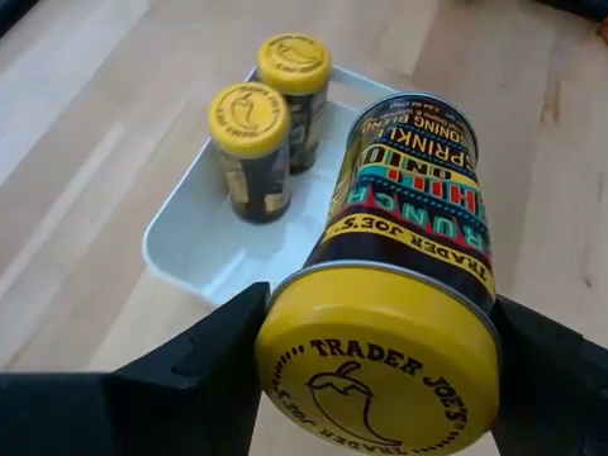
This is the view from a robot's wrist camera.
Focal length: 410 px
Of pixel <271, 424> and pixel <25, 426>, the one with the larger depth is pixel <271, 424>.
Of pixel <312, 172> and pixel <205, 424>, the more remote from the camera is pixel <312, 172>.
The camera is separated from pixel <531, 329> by 3 inches.
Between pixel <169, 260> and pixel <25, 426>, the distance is 10 inches.
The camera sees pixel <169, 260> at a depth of 11 inches.
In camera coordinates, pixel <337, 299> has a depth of 3 inches.
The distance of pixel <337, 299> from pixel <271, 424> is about 10 inches.
